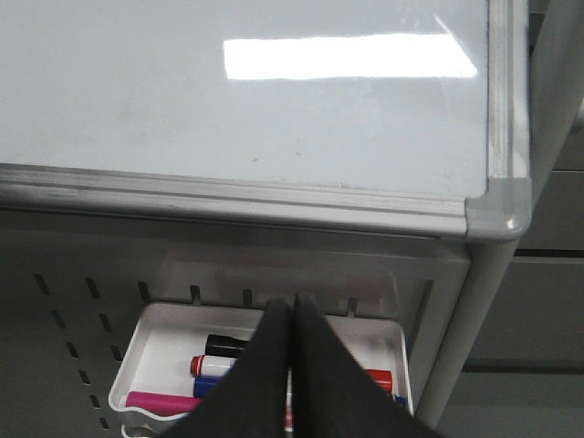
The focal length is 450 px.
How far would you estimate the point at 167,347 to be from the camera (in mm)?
341

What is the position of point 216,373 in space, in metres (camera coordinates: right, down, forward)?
(-0.056, 0.117, 0.319)

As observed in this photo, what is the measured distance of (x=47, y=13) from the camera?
25.2 cm

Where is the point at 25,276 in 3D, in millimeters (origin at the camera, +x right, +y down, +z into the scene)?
(-206, 51, 343)

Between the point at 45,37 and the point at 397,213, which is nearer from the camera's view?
the point at 397,213

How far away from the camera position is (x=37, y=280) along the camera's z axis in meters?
0.347

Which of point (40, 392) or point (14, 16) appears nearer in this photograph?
point (14, 16)

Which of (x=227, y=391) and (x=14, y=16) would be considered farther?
(x=14, y=16)

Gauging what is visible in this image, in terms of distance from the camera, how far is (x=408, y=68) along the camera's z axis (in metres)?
0.239

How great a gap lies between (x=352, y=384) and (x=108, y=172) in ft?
0.639

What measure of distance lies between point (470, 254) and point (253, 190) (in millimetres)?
145

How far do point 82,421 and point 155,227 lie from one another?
1.137 ft

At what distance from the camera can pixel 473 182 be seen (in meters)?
0.224

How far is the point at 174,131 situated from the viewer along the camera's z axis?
0.237m

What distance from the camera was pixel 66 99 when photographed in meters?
0.242

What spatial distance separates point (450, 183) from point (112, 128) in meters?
0.178

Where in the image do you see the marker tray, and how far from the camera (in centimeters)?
(156, 347), 34.1 centimeters

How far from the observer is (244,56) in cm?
24.5
